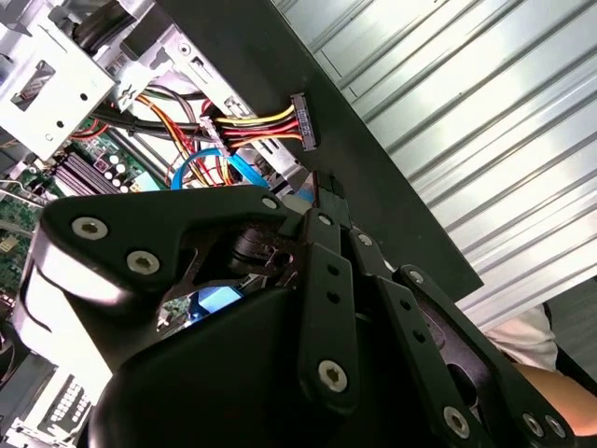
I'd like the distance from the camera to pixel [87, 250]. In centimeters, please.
~6.7 cm
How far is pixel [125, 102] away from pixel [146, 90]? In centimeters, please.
~3.3 cm
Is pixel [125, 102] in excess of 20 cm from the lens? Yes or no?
Yes
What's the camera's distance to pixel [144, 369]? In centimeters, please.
~5.8 cm
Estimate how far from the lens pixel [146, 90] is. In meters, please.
~0.304 m
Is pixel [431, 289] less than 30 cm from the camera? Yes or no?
Yes
